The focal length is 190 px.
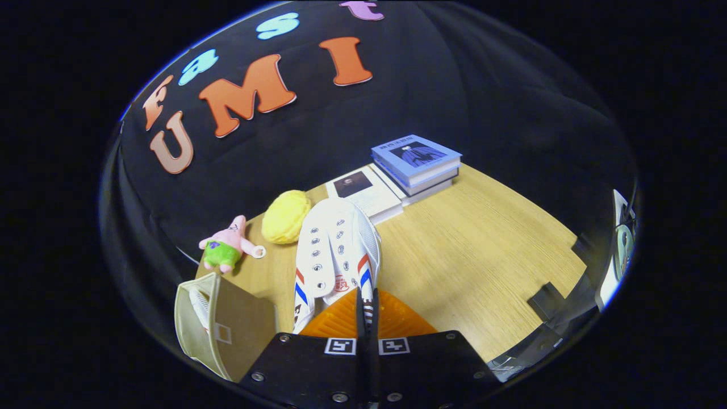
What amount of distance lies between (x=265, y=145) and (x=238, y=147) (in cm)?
12.0

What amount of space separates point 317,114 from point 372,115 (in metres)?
0.216

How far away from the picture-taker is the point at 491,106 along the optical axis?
57.1 cm

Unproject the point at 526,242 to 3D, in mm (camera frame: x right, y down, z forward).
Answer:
(320, 70, 272)

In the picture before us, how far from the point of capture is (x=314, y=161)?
27.84 inches

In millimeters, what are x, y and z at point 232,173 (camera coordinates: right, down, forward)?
(-565, -183, 608)

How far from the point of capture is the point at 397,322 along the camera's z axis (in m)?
0.090

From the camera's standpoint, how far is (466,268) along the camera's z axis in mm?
286

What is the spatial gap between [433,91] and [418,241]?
76.5 cm

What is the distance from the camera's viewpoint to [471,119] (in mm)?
709

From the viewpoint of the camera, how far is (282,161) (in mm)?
661

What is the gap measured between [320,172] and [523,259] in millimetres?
755

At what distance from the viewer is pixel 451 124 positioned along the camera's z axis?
75.4 cm

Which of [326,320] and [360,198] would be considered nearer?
[326,320]

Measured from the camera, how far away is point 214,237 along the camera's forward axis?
1.329 ft

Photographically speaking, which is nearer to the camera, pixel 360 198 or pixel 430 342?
pixel 430 342

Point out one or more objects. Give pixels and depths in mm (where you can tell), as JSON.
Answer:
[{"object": "beige plastic storage box", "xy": [196, 318]}, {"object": "pale wooden tabletop", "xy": [483, 255], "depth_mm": 292}, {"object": "white canvas lace-up sneaker", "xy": [336, 250]}, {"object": "yellow knitted round cushion", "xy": [285, 216], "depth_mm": 414}, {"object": "pink star-shaped plush toy", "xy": [230, 245], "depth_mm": 424}]

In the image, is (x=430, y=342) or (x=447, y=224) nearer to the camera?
(x=430, y=342)
